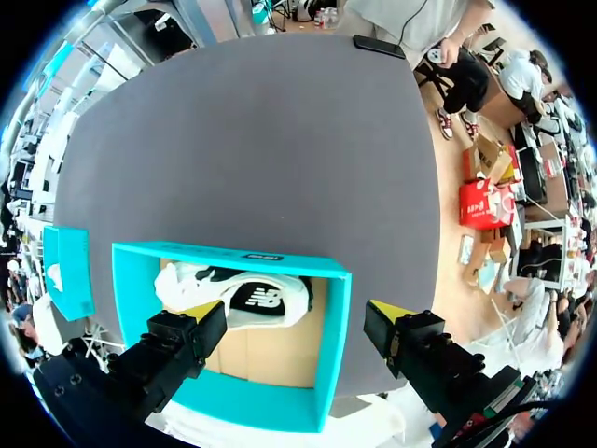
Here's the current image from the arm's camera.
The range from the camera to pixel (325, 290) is 33.7cm.
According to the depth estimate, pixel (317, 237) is 34.6cm from the camera.
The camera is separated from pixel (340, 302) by 22.6cm.
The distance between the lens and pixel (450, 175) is 105.7cm.
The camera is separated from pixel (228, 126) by 36.5cm.
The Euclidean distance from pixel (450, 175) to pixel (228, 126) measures 142.9cm.
